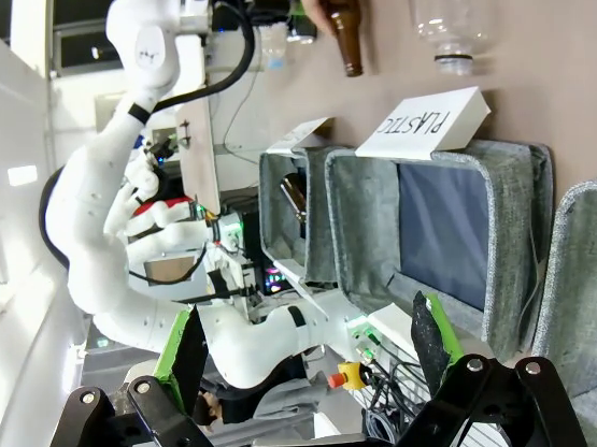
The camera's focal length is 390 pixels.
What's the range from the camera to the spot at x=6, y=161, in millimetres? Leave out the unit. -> 3063
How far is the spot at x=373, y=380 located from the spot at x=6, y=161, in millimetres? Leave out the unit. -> 3844
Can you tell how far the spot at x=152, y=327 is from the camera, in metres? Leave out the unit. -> 0.658
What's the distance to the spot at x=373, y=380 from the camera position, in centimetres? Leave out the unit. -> 91.6
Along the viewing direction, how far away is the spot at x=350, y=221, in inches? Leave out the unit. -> 21.9
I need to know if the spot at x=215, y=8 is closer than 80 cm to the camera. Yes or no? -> Yes.
